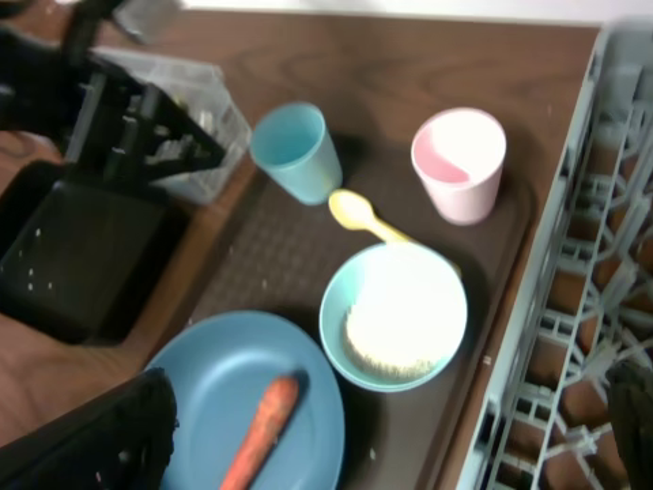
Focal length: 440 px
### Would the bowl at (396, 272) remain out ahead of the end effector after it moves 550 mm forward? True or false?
false

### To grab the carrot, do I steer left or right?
left

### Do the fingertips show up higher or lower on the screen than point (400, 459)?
higher

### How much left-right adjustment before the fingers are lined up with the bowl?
right 11 mm

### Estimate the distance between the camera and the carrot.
366 mm

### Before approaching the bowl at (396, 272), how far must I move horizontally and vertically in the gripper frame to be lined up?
right 11 mm / down 115 mm

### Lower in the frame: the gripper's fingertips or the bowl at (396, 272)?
the gripper's fingertips

